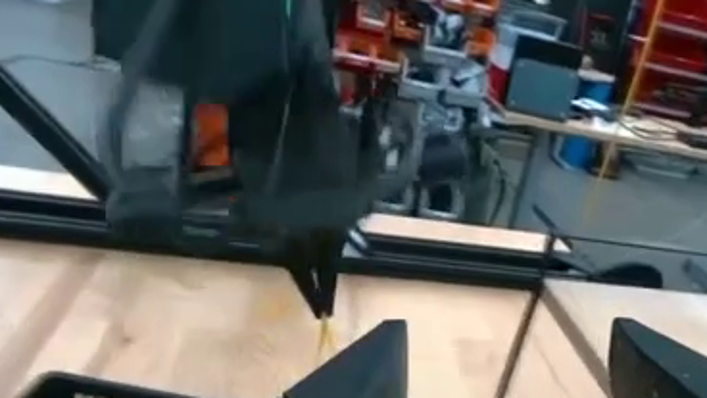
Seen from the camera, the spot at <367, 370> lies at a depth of 0.083 meters.
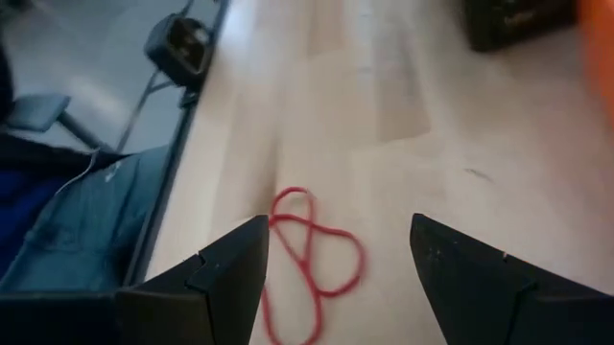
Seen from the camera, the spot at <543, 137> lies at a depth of 0.142 meters.
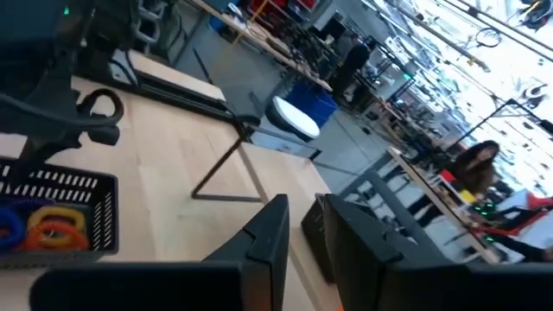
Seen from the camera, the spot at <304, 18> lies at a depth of 4.515 meters.
